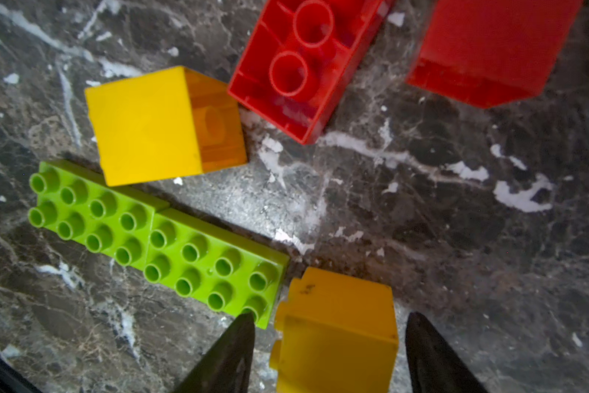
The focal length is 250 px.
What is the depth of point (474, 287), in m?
0.104
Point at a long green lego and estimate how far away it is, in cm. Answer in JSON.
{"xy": [155, 238], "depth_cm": 11.1}
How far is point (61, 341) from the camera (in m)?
0.148
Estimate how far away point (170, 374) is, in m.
0.139
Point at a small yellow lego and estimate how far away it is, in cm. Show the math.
Location: (336, 334)
Edges: (276, 330), (398, 343)
Size in the image = √((398 - 276)² + (343 - 330)²) = 123 px
True size ≈ 3.9 cm
Distance = focal length · true size / size in the image = 250 · 3.9 / 123 = 7.9 cm
